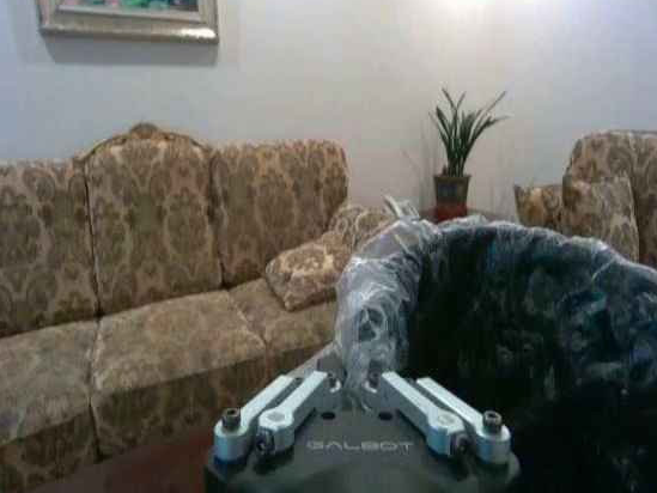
**camera to the point at <145, 200> distance pls
In m, please.**
1.75 meters

**Need the camera-distance difference: the point at <493, 11> minus the point at <225, 279>. In m, please.**
1.10 meters

**Depth estimate for the point at <189, 297>, please. In m, please.**
1.81 meters

**Guess how far the point at <306, 162> is from the lens. In m, please.**
2.10 meters

**How far is it from the point at <493, 11> over to the point at <476, 160>? In m, please.**
0.87 meters

**Relative to the camera, is the point at <476, 160> nearer than the point at <254, 146>? True or false?**
False

